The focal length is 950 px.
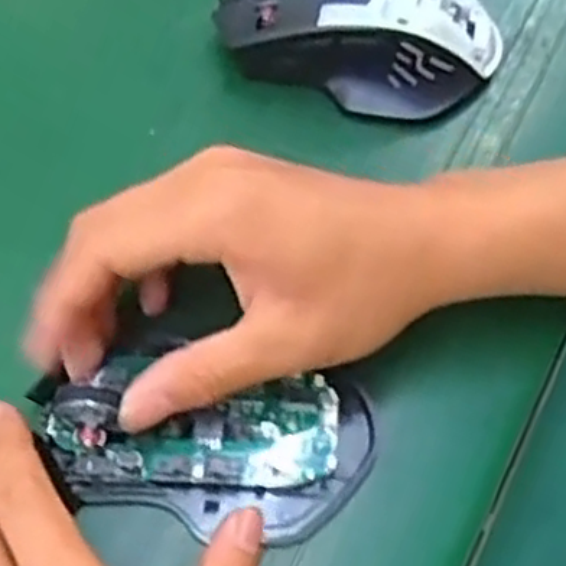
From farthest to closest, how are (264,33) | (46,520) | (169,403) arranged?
(264,33), (169,403), (46,520)

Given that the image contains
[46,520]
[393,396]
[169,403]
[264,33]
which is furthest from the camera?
[264,33]

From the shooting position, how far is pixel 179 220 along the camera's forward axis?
0.959 feet

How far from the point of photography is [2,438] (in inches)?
11.72

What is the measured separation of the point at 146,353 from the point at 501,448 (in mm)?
134

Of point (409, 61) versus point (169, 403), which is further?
point (409, 61)

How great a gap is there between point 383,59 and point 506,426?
0.154m

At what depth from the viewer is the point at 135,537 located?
0.314m

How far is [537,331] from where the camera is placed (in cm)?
34.8

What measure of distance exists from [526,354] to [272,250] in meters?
0.113

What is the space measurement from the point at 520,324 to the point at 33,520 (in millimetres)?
184

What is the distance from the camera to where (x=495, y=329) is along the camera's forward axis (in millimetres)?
348

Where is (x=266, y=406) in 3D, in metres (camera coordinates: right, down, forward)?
(-0.006, 0.044, 0.333)

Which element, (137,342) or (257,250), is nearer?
(257,250)

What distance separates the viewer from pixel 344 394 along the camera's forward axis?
1.122 ft

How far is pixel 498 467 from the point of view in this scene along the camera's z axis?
1.118 ft

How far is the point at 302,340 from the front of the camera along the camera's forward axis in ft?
0.997

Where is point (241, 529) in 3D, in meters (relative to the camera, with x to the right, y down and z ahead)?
(-0.013, 0.079, 0.300)

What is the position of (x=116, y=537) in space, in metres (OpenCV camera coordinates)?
(-0.056, 0.086, 0.314)

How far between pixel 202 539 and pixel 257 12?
0.217 metres

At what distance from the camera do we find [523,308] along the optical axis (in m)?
0.347

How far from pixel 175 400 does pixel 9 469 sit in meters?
0.056
